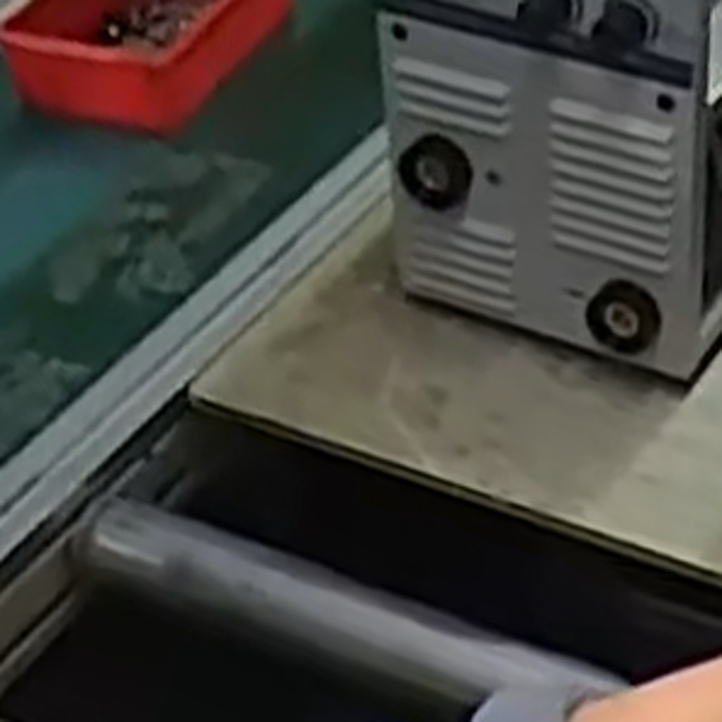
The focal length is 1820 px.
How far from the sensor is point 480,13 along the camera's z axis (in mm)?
904

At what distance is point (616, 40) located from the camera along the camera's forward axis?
2.816 feet

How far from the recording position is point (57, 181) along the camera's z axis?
1.219 m

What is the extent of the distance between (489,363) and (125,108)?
350 millimetres

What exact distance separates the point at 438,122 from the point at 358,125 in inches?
9.32

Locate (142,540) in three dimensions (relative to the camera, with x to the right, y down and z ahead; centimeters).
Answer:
(-11.1, 9.2, 95.4)

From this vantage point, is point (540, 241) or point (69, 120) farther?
point (69, 120)

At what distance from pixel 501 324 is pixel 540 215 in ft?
0.296

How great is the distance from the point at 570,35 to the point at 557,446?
0.220 m

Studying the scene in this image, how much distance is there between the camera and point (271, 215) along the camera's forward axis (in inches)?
46.06

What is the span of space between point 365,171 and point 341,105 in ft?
0.226

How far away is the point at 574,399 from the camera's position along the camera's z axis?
3.248 ft

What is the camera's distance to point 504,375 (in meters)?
1.007

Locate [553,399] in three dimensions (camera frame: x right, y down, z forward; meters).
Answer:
(0.105, 0.021, 0.993)

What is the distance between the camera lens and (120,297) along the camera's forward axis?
1.095m

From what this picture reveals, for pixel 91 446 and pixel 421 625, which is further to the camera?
pixel 91 446

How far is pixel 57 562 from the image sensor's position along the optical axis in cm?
97.8

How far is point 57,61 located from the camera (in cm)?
122.8

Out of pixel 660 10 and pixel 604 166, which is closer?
pixel 660 10

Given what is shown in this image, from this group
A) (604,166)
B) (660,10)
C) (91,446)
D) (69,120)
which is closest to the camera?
(660,10)

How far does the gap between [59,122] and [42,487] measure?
35.6 cm

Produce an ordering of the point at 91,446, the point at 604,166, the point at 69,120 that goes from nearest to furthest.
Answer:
the point at 604,166 < the point at 91,446 < the point at 69,120

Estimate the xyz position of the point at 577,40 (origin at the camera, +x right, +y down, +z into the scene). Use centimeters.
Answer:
(10.4, -15.5, 87.2)
